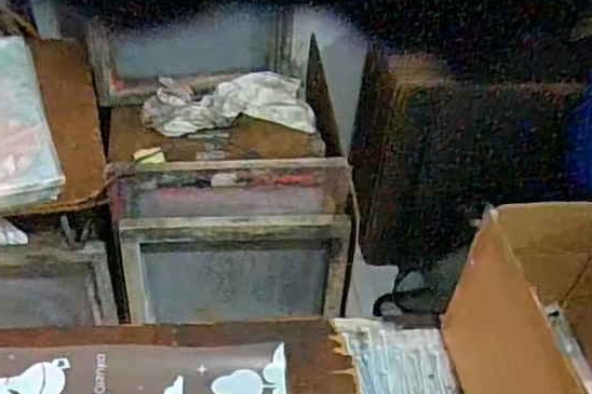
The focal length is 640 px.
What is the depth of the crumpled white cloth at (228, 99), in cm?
148.5
